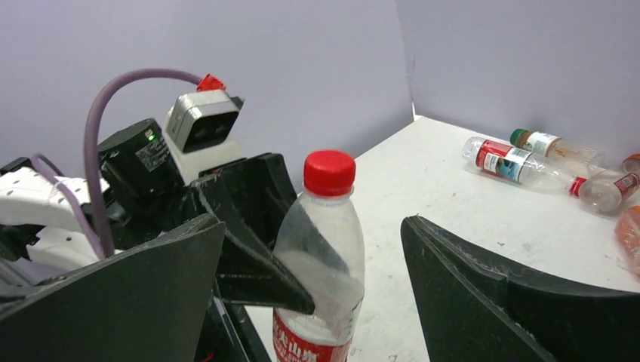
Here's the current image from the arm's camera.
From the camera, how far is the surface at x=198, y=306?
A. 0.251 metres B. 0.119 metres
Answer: B. 0.119 metres
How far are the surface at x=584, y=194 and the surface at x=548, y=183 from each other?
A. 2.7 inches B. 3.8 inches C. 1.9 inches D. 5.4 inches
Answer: A. 2.7 inches
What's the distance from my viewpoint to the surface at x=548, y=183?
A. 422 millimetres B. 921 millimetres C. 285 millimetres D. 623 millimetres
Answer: D. 623 millimetres
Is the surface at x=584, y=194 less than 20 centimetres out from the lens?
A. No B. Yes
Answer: A. No
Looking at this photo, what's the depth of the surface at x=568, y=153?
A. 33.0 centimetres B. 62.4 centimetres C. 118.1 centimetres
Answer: B. 62.4 centimetres
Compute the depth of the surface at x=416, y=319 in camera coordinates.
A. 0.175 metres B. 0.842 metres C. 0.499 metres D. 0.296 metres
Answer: C. 0.499 metres
